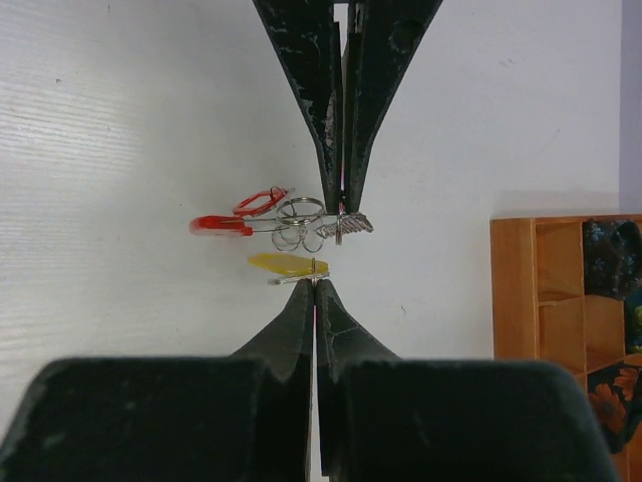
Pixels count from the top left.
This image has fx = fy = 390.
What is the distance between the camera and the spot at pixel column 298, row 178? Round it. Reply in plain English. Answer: The photo places the spot at pixel column 298, row 178 at a depth of 31 cm.
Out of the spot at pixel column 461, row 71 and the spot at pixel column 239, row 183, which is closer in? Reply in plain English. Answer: Of the spot at pixel column 461, row 71 and the spot at pixel column 239, row 183, the shallower in depth is the spot at pixel column 239, row 183.
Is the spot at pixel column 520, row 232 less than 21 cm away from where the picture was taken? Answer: no
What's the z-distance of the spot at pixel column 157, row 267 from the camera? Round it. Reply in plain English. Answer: In camera coordinates, the spot at pixel column 157, row 267 has a depth of 26 cm.
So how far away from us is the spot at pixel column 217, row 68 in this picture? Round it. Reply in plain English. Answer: Relative to the camera, the spot at pixel column 217, row 68 sits at a depth of 28 cm.
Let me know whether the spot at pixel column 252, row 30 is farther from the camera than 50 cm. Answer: no
